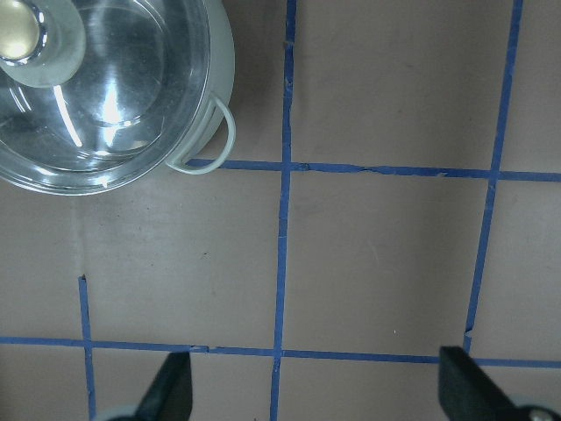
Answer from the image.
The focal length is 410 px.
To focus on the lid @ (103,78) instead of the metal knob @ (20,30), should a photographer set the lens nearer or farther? Farther.
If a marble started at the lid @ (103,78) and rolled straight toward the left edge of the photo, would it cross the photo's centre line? No.
